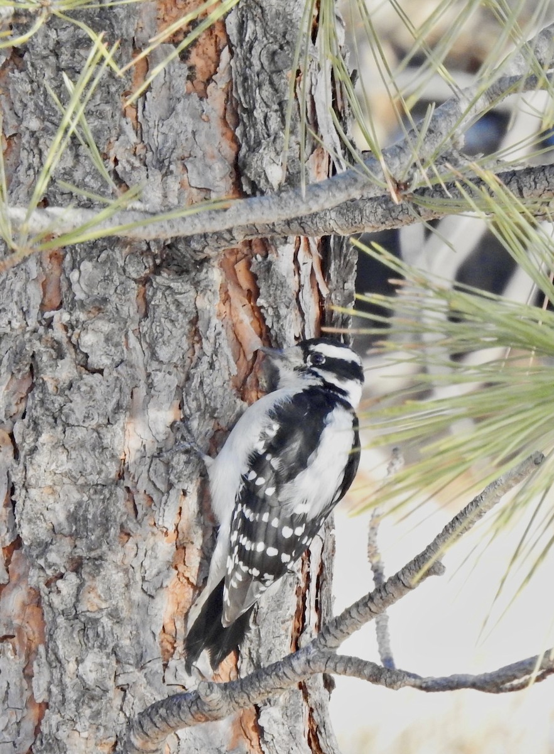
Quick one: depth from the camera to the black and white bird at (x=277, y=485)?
65.3 cm
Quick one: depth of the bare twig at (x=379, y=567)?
57.9 cm
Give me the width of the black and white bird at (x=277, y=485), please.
6.8 cm
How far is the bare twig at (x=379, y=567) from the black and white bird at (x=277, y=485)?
9.2 cm
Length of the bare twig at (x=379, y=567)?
9.8 cm
